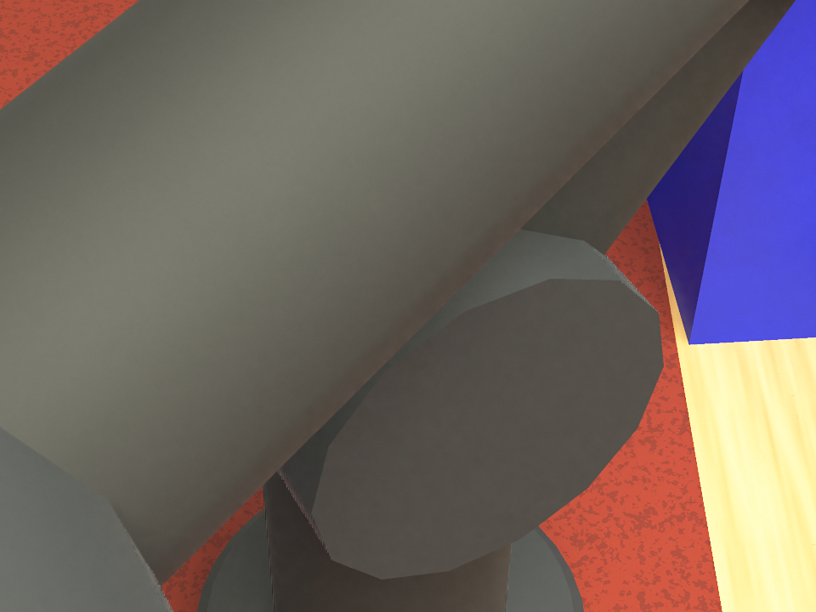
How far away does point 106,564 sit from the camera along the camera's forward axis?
0.20 metres

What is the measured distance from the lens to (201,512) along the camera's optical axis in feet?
0.78

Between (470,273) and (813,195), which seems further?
(813,195)

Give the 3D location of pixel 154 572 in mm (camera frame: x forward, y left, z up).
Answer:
(237, 38, -40)

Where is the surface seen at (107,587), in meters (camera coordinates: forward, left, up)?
(0.199, 0.038, -0.035)

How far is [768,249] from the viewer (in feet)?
1.96

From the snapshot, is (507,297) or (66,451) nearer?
(66,451)

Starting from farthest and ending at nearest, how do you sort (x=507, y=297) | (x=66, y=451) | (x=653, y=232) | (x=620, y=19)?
1. (x=653, y=232)
2. (x=507, y=297)
3. (x=620, y=19)
4. (x=66, y=451)

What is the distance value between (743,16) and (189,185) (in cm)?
15.7

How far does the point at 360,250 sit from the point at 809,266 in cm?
40.1

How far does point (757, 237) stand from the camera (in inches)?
23.33

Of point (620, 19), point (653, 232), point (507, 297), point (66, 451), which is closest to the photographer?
point (66, 451)

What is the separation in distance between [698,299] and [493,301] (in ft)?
0.97

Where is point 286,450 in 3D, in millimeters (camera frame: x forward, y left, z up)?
(252, 19, -23)

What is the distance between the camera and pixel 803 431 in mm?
601

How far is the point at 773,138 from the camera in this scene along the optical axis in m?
0.56

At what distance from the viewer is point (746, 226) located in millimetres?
588

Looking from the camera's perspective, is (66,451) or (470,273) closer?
(66,451)

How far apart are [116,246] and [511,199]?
2.81 inches

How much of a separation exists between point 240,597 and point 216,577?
0.038 ft

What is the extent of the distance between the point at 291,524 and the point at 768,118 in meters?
0.24

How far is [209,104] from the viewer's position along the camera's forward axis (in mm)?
233

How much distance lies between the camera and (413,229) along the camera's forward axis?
0.25 metres
